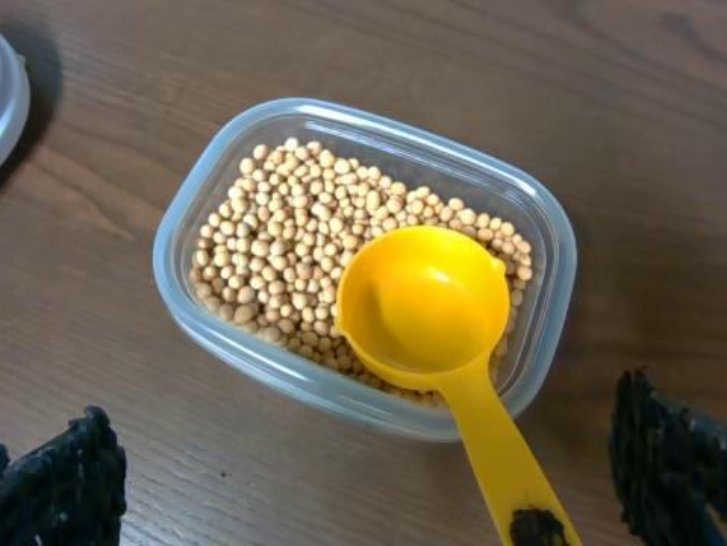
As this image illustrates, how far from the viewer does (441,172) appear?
0.222 metres

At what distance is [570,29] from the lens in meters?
0.339

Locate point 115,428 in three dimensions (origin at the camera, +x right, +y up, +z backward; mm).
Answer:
(-121, -76, -236)

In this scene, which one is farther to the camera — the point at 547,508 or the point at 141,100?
the point at 141,100

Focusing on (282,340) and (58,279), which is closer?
(282,340)

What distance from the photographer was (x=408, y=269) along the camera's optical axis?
0.215 meters

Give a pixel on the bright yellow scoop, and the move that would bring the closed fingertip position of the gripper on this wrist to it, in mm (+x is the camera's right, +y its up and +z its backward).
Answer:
[432, 308], offset (33, 19, -119)

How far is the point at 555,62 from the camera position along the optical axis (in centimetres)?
32.8

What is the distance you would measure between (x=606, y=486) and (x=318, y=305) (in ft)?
0.528

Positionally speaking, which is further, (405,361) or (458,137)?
(458,137)

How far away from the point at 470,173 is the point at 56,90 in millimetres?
274

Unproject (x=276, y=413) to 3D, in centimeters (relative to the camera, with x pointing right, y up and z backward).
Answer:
(-4.3, -6.9, -24.0)

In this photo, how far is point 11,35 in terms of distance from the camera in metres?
0.327

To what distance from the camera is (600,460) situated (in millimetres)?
238

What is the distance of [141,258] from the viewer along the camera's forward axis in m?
0.268

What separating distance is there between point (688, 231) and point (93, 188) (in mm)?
348

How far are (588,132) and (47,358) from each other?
33.6 cm

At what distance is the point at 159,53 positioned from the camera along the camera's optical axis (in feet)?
1.056
